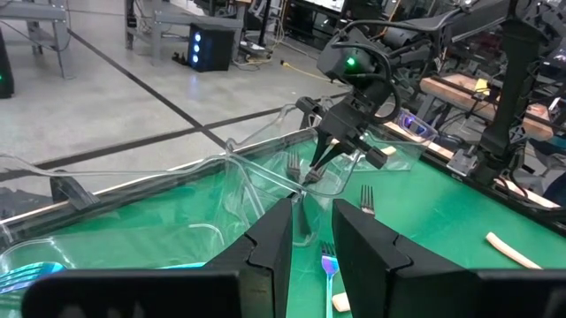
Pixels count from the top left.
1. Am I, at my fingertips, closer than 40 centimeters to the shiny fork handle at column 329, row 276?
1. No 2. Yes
2
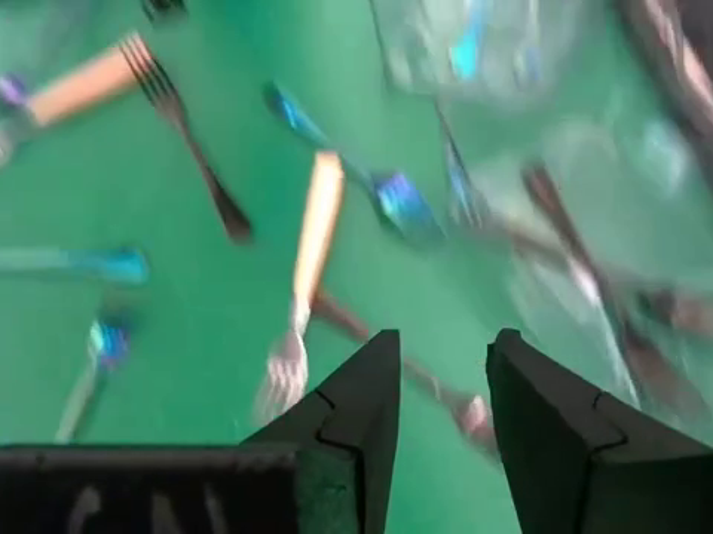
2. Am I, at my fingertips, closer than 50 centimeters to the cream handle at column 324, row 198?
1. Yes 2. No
1
